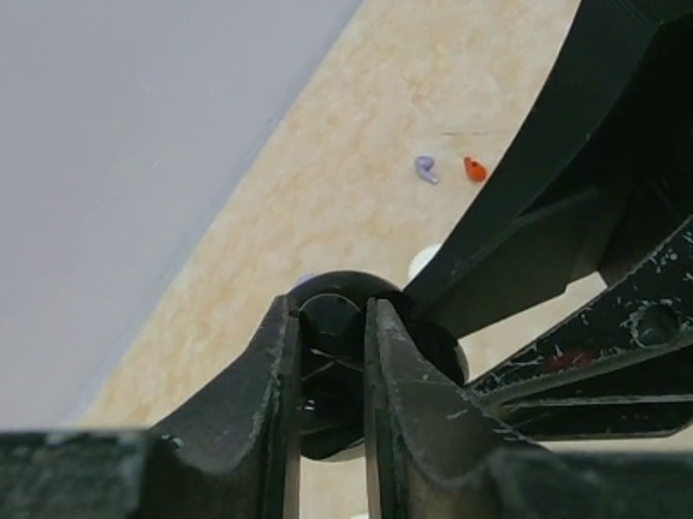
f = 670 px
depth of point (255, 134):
0.768m
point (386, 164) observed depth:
0.636m
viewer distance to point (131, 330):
0.717m
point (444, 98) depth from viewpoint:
0.637m
